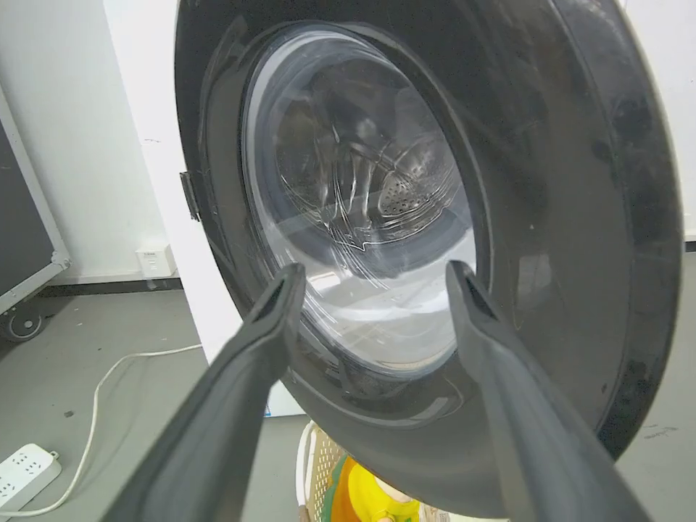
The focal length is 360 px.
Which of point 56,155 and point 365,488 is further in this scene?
point 56,155

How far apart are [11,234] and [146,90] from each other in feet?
2.722

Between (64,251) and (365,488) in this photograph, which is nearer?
(365,488)

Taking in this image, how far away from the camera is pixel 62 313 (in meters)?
1.175

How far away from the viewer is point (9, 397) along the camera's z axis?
85.8 cm

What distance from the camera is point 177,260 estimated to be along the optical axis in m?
0.531

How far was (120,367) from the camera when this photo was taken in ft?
2.991

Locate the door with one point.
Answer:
[431, 238]

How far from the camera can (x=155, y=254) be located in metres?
1.141

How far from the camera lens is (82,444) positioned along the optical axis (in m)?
0.723

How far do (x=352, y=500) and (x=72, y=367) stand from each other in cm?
83.5

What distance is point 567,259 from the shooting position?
139 millimetres

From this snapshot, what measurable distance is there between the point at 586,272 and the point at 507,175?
0.053m

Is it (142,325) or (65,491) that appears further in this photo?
(142,325)

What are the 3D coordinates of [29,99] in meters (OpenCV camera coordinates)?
(-0.835, -0.423, 0.953)

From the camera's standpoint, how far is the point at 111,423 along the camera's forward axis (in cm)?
76.2

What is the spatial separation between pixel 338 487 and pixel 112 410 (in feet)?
1.842

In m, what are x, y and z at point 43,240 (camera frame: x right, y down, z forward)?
(-0.856, -0.058, 1.050)
